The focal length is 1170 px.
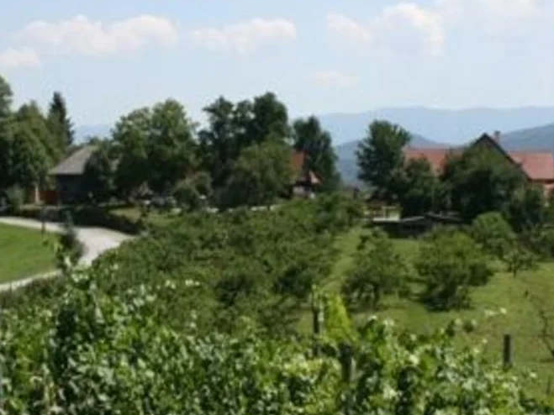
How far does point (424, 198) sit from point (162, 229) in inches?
730

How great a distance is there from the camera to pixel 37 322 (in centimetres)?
622

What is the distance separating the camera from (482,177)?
4903cm

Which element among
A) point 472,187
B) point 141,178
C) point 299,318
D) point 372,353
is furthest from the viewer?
point 141,178

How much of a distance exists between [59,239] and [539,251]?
109 ft

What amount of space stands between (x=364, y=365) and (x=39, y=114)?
224 ft

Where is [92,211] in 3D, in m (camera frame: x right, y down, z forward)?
(-9.23, 0.19, 57.92)

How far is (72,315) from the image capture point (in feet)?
20.2

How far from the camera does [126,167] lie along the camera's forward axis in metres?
59.4

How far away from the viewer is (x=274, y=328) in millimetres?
19745

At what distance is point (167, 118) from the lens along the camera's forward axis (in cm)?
5998

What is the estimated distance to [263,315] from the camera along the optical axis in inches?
814

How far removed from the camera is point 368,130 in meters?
70.5

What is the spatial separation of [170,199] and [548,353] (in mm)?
36388

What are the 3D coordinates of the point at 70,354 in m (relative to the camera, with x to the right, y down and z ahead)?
(-1.09, 0.78, 6.12)

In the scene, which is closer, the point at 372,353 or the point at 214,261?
the point at 372,353

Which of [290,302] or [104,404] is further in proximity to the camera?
[290,302]

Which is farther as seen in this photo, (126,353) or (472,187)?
(472,187)

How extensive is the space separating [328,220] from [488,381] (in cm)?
3655

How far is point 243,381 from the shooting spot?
22.8 feet

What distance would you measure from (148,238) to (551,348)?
551 inches

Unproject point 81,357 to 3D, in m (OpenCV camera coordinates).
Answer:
(-1.02, 0.79, 6.09)

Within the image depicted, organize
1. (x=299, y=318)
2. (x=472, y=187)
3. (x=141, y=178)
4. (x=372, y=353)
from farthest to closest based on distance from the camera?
1. (x=141, y=178)
2. (x=472, y=187)
3. (x=299, y=318)
4. (x=372, y=353)
